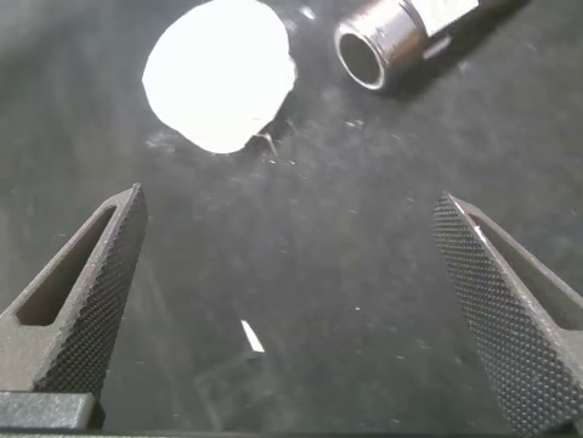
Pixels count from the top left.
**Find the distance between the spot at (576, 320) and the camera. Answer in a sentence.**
I'd say 8.1 cm.

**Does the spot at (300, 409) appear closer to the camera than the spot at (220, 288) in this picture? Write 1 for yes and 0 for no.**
1

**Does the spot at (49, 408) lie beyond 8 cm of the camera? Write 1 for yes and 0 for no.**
0

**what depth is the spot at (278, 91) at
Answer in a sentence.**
It's about 26.3 cm away.

